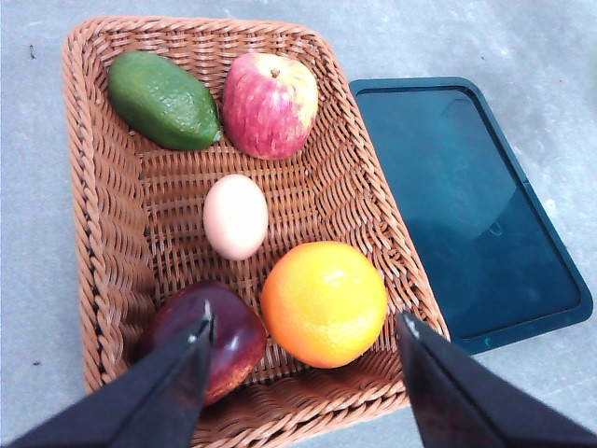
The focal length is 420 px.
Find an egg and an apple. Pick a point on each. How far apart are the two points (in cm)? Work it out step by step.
Egg: pixel (235, 216), depth ≈ 27.1 cm
Apple: pixel (269, 105), depth ≈ 28.8 cm
Difference across the image ≈ 7.8 cm
Depth difference = 28.8 - 27.1 = 1.7 cm
Distance = √(difference across the image² + depth difference²) = √(7.8² + 1.7²) = 8.0 cm
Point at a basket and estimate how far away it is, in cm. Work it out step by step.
Location: (112, 224)
Opposite edges: (77, 240), (401, 216)
Size in pixels = √((401 - 77)² + (240 - 216)²) = 325 px
Physical size ≈ 19.8 cm
Distance = focal length · physical size / size in pixels = 420 · 19.8 / 325 = 25.6 cm
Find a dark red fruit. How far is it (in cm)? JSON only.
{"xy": [237, 337], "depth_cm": 22.1}
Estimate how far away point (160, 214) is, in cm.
30.2
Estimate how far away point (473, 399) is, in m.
0.08
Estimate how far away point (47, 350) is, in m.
0.26
